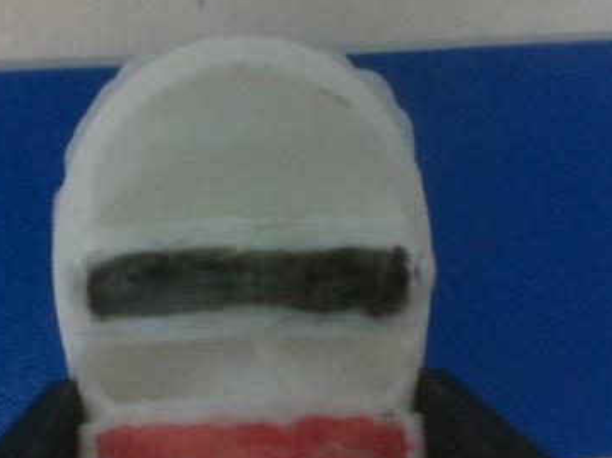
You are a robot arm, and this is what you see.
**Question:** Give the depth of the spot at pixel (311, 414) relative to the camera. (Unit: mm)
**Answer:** About 99 mm.

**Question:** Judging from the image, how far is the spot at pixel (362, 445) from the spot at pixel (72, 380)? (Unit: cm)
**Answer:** About 4 cm.

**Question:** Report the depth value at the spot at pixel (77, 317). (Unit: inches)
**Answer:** About 4 in.

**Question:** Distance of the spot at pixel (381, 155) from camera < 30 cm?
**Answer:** Yes.

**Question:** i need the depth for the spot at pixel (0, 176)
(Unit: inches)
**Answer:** About 6 in.

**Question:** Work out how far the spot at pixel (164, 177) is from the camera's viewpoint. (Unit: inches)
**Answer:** About 4 in.

